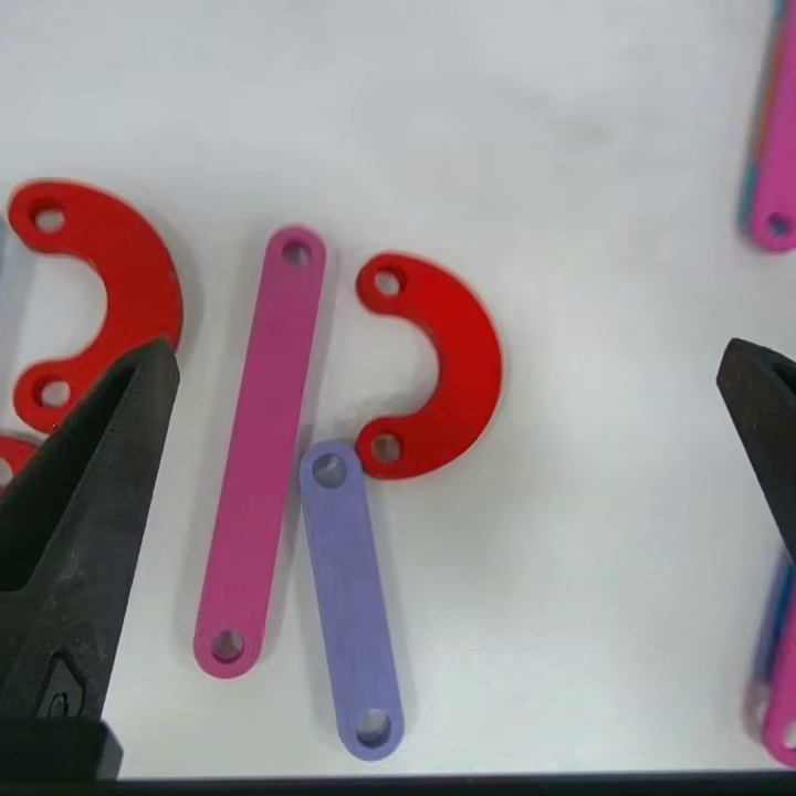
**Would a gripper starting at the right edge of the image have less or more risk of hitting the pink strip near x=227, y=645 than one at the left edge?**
less

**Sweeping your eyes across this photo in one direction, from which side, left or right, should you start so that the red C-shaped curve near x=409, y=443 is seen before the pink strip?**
right

